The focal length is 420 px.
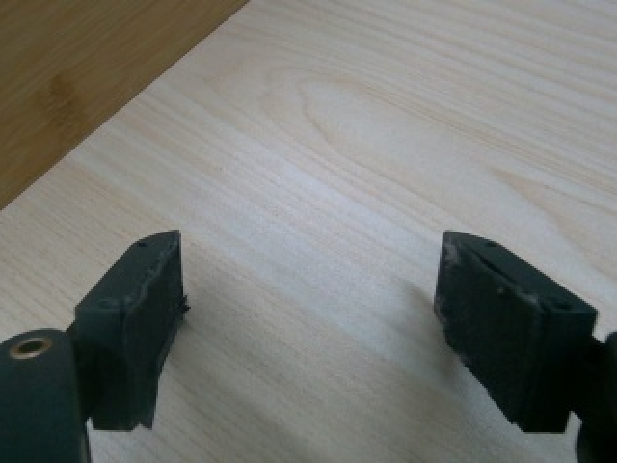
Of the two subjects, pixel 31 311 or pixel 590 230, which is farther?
pixel 590 230

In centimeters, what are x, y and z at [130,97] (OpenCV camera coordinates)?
(-6.2, -4.6, 13.9)

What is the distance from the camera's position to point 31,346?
5.8 cm

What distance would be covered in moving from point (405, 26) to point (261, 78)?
6.4cm

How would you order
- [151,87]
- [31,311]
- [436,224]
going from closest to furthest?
[31,311], [436,224], [151,87]

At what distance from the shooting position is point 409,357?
10.3 centimetres

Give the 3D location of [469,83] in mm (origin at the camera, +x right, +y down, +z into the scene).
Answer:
(56, -52, 152)

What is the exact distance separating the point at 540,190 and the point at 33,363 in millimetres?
134

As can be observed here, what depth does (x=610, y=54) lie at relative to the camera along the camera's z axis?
163mm

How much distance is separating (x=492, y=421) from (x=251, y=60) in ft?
0.44

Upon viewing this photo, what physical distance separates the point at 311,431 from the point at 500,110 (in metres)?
0.12

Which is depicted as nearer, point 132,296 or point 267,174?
point 132,296

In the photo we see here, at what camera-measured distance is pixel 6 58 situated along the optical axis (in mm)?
97

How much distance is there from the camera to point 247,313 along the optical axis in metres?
0.11

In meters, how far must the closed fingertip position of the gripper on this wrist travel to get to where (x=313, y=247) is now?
0.005

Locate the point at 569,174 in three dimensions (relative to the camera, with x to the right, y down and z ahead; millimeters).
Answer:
(79, -17, 134)

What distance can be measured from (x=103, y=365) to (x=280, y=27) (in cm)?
14.5

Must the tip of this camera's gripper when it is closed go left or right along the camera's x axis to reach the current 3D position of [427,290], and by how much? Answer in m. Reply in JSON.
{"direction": "right", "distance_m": 0.032}

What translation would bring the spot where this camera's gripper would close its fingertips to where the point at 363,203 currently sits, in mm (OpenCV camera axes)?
(17, -15, 12)

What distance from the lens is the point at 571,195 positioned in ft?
0.43

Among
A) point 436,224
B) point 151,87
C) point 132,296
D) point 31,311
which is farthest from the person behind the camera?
point 151,87

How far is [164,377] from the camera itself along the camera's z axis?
0.320ft

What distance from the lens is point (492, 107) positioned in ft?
0.48

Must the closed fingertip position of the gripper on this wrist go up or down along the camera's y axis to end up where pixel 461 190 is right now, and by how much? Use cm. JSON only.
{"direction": "up", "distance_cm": 1.9}

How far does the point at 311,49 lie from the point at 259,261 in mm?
90

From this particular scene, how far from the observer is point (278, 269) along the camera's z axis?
11.3cm

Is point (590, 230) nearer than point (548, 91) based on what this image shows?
Yes
